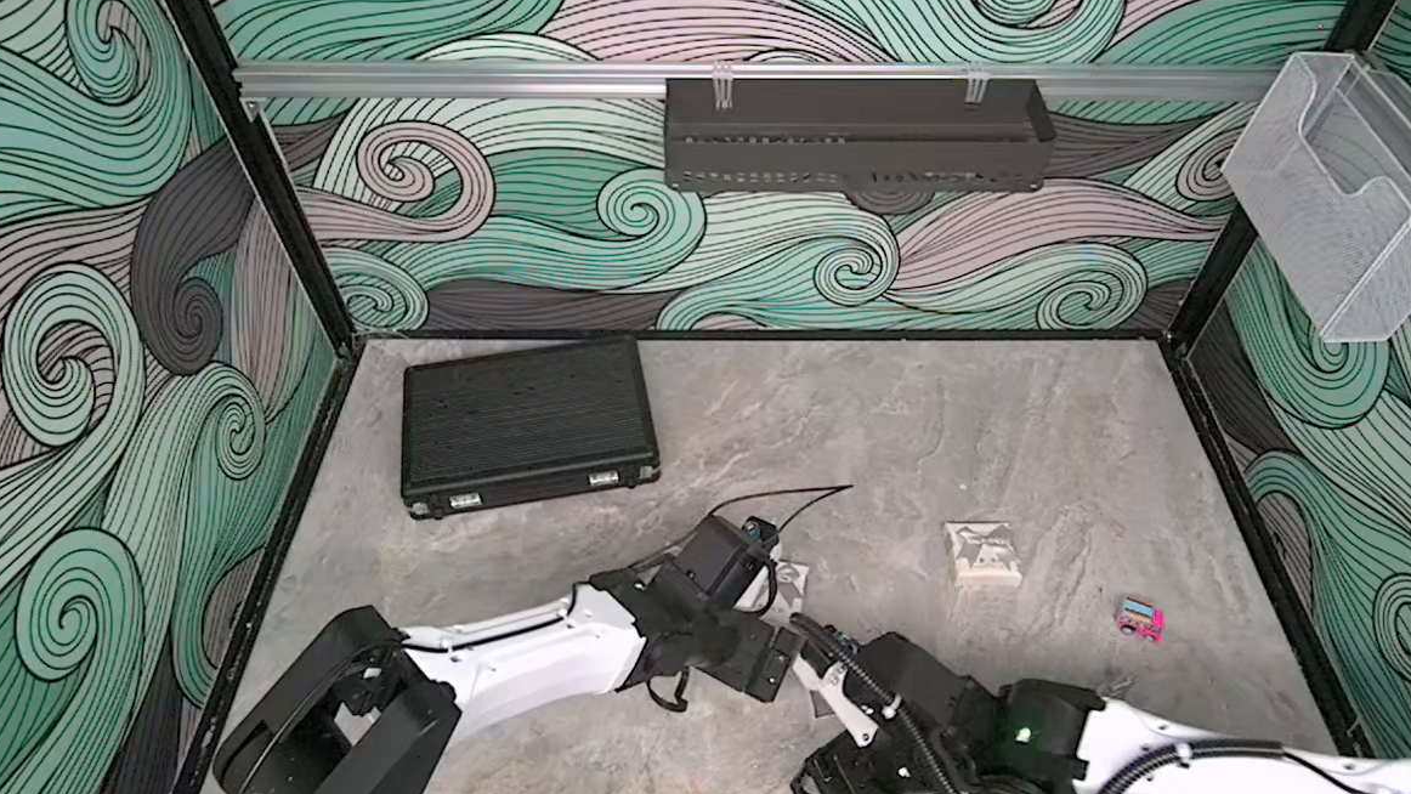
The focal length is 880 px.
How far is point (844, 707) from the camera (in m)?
0.90
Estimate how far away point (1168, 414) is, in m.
1.17
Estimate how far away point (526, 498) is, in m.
1.02
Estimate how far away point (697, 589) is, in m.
0.69
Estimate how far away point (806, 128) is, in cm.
97.0
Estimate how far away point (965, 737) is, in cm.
60.1
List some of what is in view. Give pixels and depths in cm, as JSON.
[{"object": "black ribbed briefcase", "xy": [556, 420], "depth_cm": 104.7}, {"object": "black corner frame post", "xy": [330, 301], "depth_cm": 120.4}, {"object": "pink small object", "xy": [1133, 616], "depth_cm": 93.0}]
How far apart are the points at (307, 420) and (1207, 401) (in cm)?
123.5
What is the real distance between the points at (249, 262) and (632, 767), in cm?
72.8
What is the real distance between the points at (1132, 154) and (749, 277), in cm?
49.6
